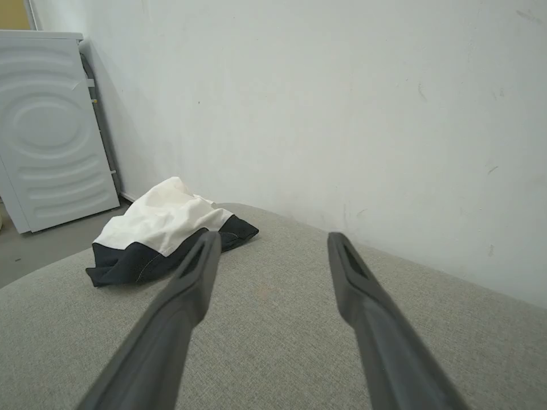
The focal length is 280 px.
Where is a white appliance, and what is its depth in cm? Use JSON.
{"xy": [19, 74], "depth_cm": 114.3}
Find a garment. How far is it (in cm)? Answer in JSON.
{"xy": [146, 240], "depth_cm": 34.9}
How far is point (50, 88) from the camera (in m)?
1.23
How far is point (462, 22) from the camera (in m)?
0.37
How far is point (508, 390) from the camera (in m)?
0.21
